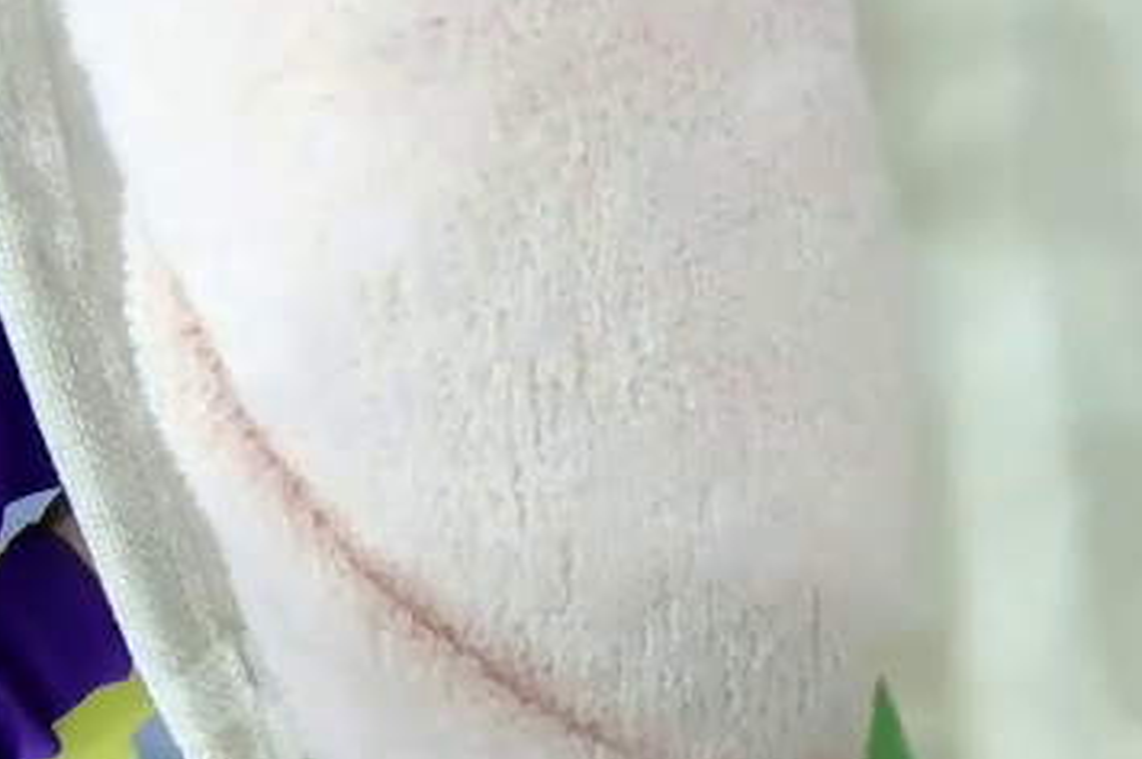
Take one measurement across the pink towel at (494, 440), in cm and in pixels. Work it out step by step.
Actual size ≈ 6.1 cm
Edge pixels: (199, 503), (907, 354)
Size in pixels = √((907 - 199)² + (503 - 354)²) = 724 px
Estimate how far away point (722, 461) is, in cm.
9.0
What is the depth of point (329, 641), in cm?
9.3
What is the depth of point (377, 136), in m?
0.08
